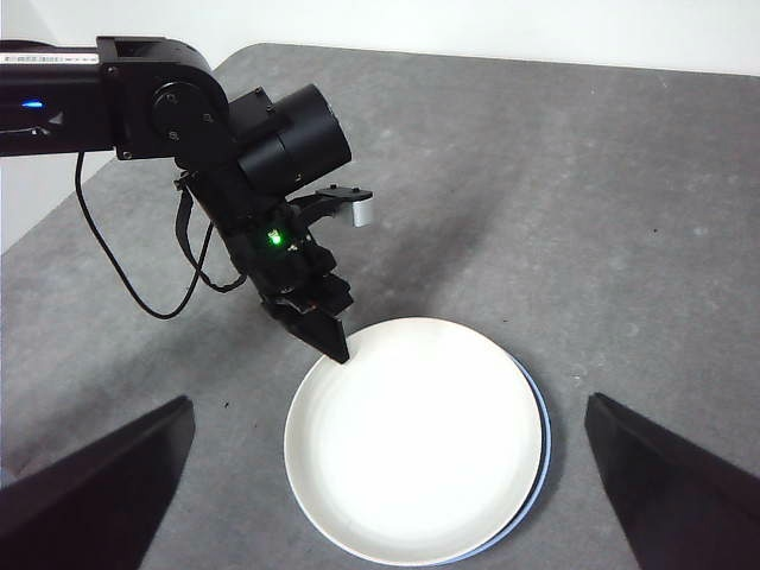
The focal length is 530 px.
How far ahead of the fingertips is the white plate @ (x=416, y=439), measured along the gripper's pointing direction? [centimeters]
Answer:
26.8
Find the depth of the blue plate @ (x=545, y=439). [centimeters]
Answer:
43.0
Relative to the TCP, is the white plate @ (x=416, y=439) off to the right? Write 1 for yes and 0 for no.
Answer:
1
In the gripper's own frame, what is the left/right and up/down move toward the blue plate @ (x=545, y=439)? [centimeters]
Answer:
12.5 to the right; 20.1 down
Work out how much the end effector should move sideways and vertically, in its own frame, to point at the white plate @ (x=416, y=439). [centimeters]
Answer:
2.2 to the right; 21.4 down
